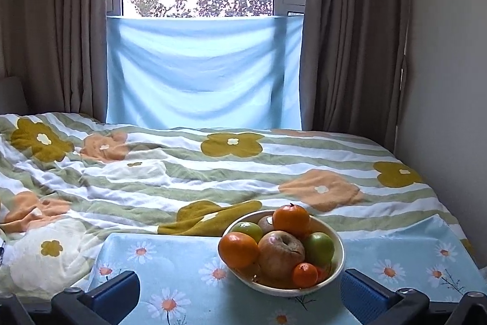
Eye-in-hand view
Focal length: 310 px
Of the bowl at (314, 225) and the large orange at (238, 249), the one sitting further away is the bowl.
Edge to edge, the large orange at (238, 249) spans 5 cm.
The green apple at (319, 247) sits 47 cm from the camera.
